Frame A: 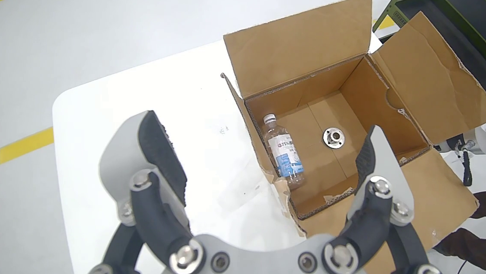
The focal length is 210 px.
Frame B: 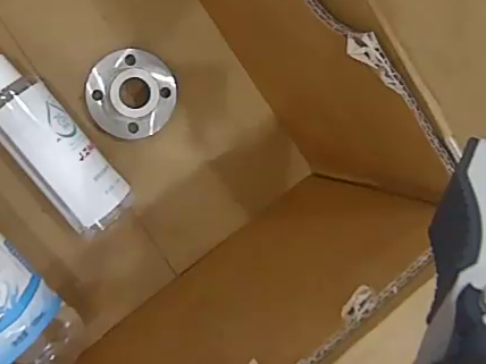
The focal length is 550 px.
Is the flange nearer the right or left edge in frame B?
Left.
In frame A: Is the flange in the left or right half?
Right.
